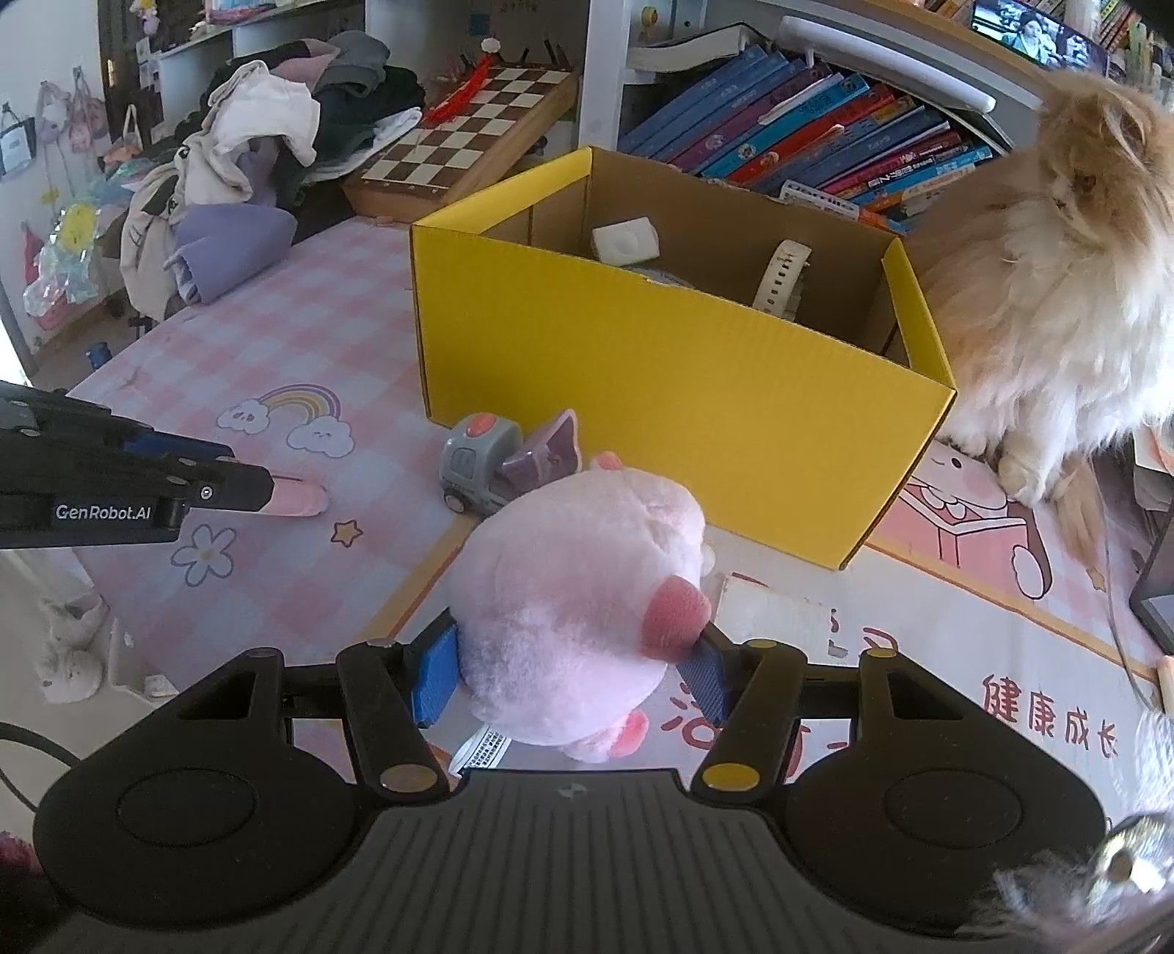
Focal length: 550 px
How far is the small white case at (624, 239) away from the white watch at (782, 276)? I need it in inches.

That's roughly 4.2 inches.

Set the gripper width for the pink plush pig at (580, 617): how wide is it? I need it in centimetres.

Just about 5.8 centimetres.

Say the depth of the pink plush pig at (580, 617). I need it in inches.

Roughly 4.5 inches from the viewpoint.

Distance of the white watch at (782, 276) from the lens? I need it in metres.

I'd estimate 0.314 metres.

